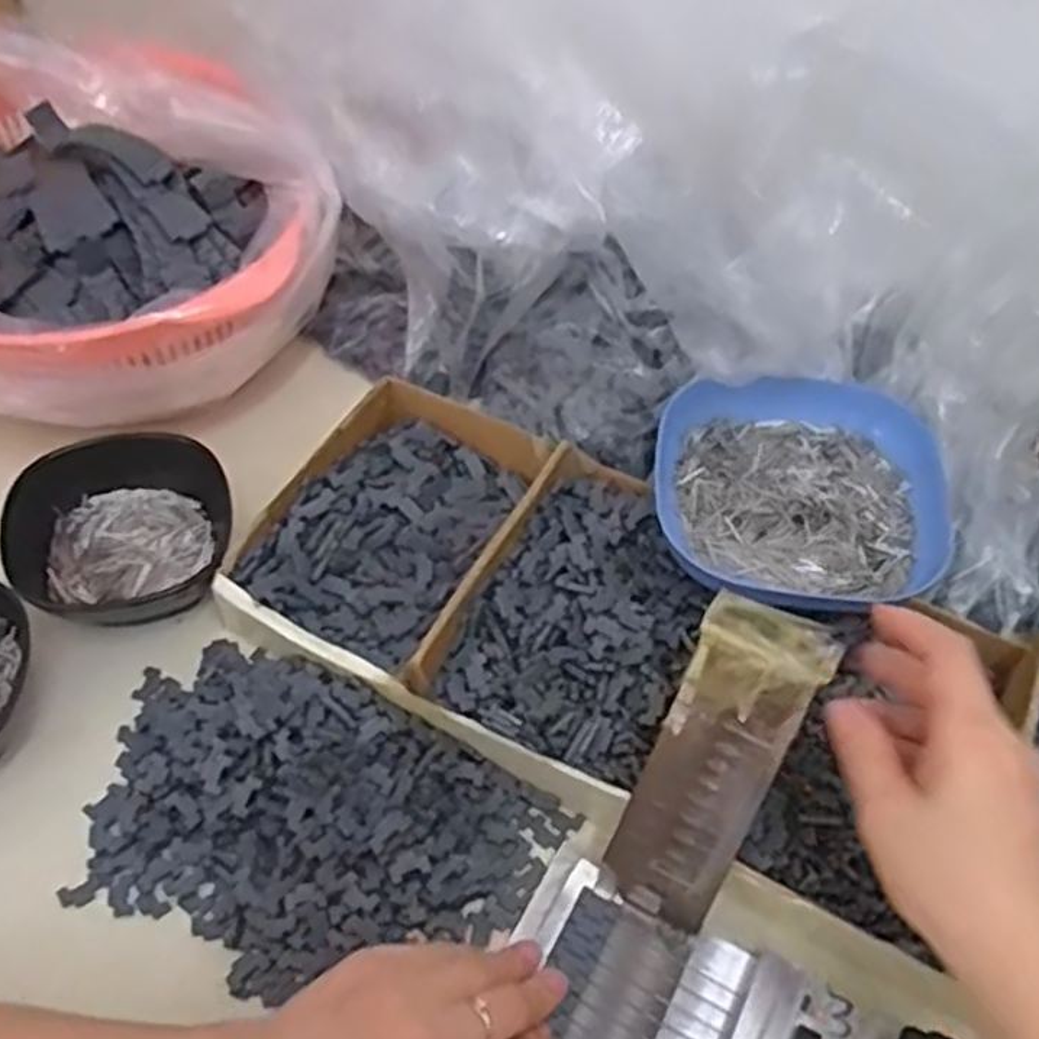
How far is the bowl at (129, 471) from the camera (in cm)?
51.1
